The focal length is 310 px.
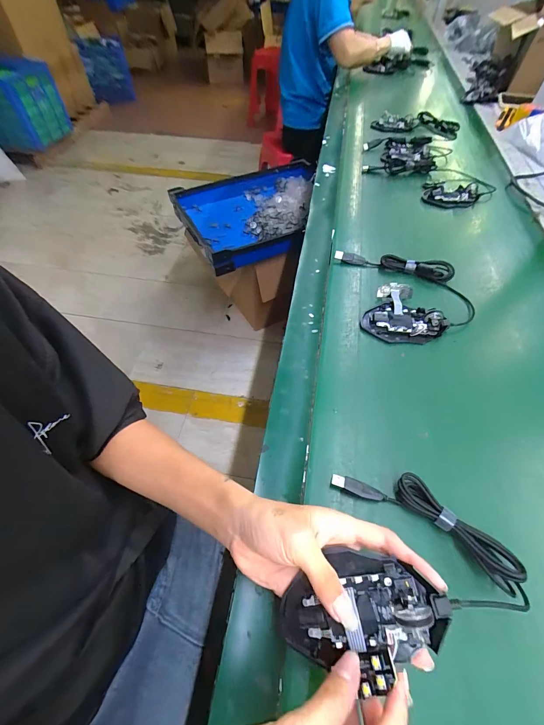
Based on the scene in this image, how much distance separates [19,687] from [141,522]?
156 millimetres

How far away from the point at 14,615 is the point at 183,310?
4.331ft

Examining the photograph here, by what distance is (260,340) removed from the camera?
1.341m

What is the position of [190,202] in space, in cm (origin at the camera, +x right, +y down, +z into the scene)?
(-31.6, -62.3, 120.1)

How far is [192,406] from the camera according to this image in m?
1.178

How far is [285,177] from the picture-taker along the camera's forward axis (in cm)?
129.0

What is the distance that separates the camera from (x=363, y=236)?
1.965 ft

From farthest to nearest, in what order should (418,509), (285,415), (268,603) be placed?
(285,415) → (418,509) → (268,603)

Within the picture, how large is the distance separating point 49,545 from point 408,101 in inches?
69.70

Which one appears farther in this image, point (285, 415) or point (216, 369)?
point (216, 369)

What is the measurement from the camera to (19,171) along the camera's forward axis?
1.915m

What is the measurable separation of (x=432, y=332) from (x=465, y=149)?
1031 mm

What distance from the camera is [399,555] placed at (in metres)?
0.238

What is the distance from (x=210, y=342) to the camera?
135.2 centimetres

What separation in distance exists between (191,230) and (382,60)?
918 mm

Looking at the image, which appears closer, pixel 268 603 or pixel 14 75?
pixel 268 603

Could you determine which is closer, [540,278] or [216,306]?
[540,278]

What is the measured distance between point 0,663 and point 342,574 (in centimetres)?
25.6

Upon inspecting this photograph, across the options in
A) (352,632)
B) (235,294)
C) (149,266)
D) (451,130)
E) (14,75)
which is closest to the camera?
(352,632)

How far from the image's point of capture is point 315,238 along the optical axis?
56.6 cm

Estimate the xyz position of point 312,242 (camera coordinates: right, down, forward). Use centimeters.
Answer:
(7.3, -21.9, 56.3)

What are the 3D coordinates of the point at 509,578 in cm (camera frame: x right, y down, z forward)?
(20.2, 18.3, 26.2)

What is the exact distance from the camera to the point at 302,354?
422 millimetres
